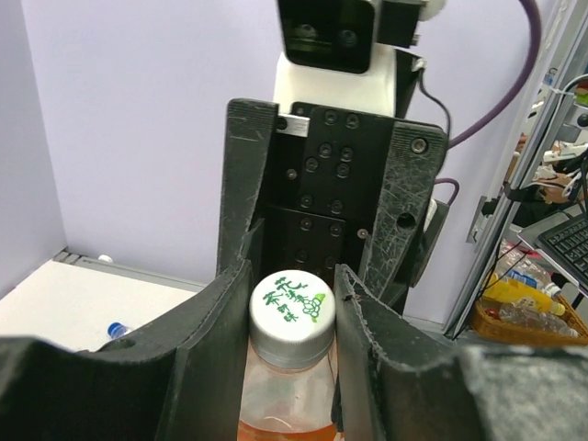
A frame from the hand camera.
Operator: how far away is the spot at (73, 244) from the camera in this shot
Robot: Around 109 cm.
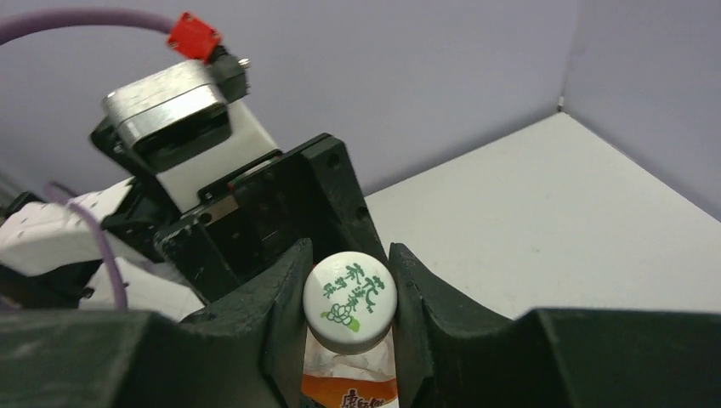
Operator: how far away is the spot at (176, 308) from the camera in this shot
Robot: Around 47 cm.
